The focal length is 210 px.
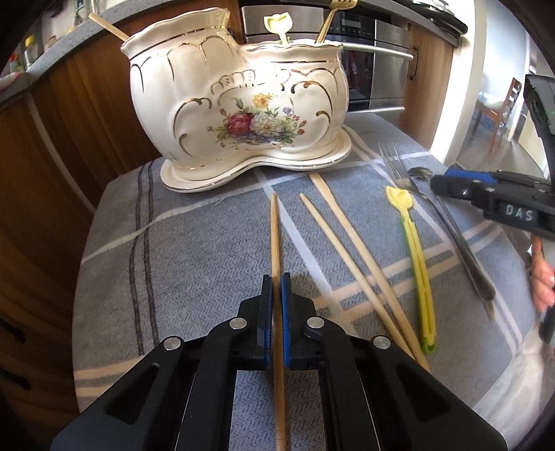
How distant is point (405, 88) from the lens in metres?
0.562

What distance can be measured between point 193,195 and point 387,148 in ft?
0.727

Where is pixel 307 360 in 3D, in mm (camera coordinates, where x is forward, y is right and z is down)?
(62, 10, 44)

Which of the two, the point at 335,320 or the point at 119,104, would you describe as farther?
the point at 119,104

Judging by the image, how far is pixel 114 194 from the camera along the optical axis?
0.680 ft

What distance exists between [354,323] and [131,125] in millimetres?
490

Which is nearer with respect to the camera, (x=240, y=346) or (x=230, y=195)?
(x=240, y=346)

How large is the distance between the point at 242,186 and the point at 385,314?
0.507 feet

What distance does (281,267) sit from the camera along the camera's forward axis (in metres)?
0.138

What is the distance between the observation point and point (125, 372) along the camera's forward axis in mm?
92

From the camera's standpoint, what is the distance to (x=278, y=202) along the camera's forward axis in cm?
17.5

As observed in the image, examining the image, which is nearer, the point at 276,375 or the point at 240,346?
the point at 240,346

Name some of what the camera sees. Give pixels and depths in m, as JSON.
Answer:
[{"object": "wooden chopstick", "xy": [275, 236], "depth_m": 0.153}, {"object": "yellow plastic utensil", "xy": [415, 239], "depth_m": 0.133}, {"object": "spoon", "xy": [420, 172], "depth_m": 0.187}, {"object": "cream floral utensil holder", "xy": [243, 104], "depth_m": 0.126}, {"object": "steel fork", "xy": [392, 160], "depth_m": 0.202}]

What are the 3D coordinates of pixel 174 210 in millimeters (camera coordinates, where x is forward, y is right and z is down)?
(178, -94, -17)

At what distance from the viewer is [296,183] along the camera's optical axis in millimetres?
188

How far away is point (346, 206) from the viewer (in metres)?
0.166

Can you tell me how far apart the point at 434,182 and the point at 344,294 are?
0.129 m

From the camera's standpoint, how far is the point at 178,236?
16.0cm
